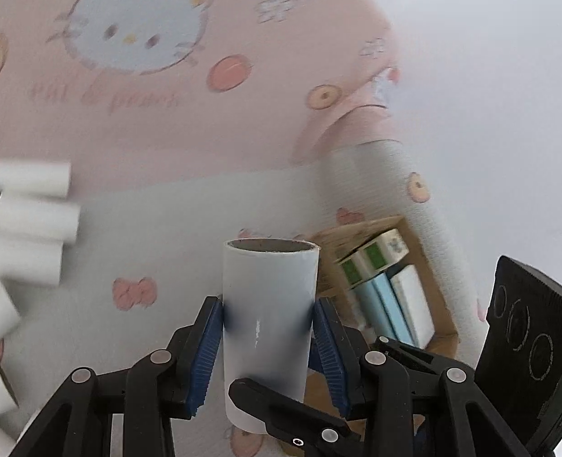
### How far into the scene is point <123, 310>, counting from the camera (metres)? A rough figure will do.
0.26

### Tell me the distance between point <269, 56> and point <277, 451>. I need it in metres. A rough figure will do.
0.57

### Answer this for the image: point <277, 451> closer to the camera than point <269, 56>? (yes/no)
Yes.

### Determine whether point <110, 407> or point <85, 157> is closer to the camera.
point <110, 407>

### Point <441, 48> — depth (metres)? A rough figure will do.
0.48

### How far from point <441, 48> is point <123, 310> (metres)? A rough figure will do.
0.78

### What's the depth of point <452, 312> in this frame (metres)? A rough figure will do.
0.41

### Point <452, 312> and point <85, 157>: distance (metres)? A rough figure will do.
0.63

